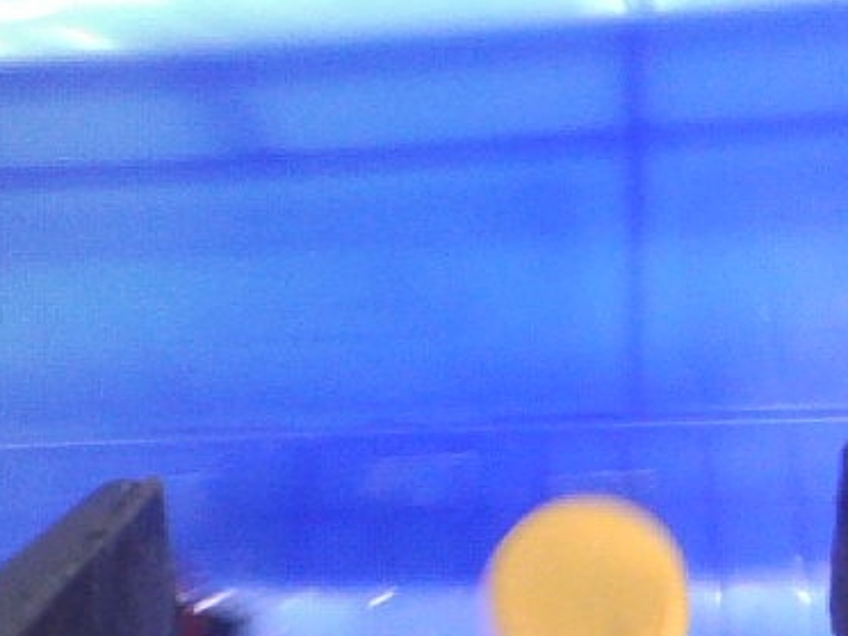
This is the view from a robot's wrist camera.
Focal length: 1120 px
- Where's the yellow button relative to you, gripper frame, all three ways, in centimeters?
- Approximately 1.7 cm right, 6.5 cm down and 8.0 cm forward.
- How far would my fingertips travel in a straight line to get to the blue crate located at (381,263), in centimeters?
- My estimate: 13.0 cm.
